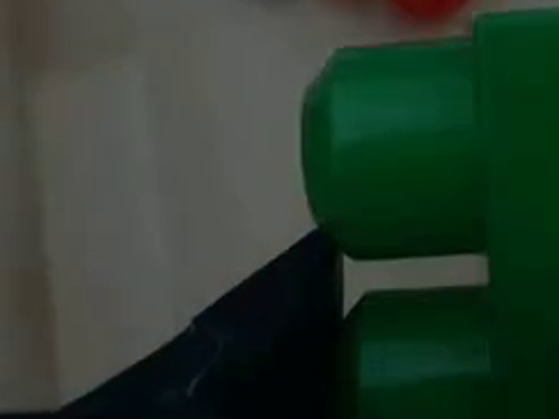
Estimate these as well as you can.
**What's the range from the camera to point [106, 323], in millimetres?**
I'd say 272 millimetres.

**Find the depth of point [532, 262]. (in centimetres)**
Its depth is about 8.0 centimetres.

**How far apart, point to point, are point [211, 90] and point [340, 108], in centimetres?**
About 18.6 centimetres apart.

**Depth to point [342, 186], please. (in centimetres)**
Maybe 9.0 centimetres.

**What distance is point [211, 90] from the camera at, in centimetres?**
Its depth is about 27.0 centimetres.

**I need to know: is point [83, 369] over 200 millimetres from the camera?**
yes

